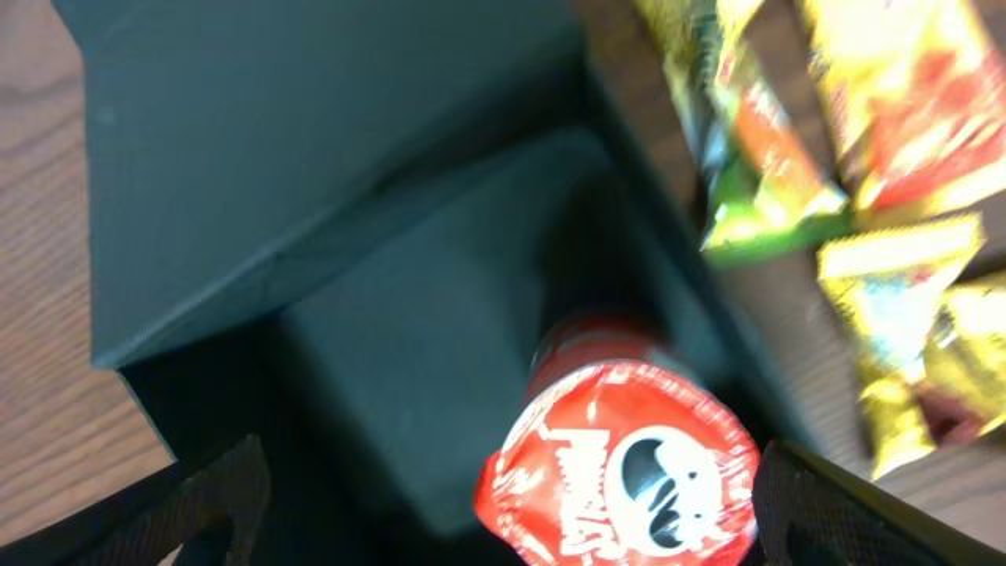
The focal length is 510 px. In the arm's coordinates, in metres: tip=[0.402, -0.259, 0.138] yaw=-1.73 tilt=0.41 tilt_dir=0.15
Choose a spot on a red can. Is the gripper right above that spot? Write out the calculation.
Red can: pixel (616, 480)
Spot straight below the gripper: (526, 391)
Offset right in the image: about 0.025 m
Offset up in the image: about -0.022 m
Image right, in the arm's axes = (cos(yaw), sin(yaw)) = (cos(-1.73), sin(-1.73)) = (-0.159, -0.987)
Image up, in the arm's axes = (-sin(yaw), cos(yaw)) = (0.987, -0.159)
Move = offset right * image right + offset up * image up = 0.025 * (-0.159, -0.987) + (-0.022) * (0.987, -0.159) = (-0.026, -0.021) m
New position = tip + move = (0.402, -0.259) + (-0.026, -0.021) = (0.376, -0.280) m
Distance to move = sqrt((-0.026)^2 + (-0.021)^2) = 0.033 m
Lined up (within 0.02 m)? 0.033 >= 0.02, so no
